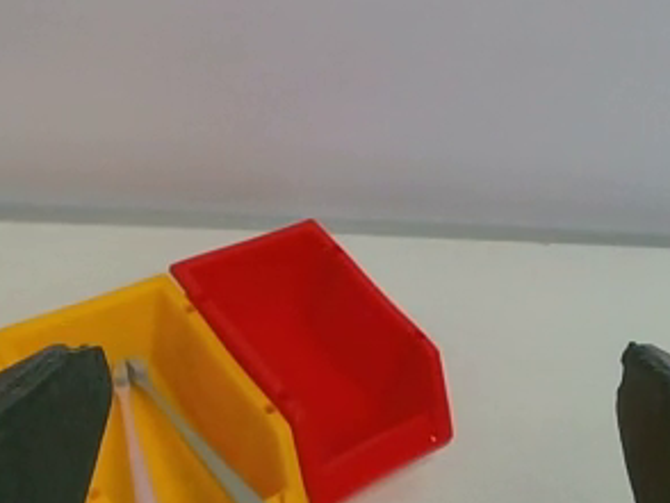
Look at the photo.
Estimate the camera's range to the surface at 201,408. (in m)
0.579 metres.
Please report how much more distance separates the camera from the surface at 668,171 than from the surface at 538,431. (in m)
0.178 metres.
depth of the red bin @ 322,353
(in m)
0.661 metres.
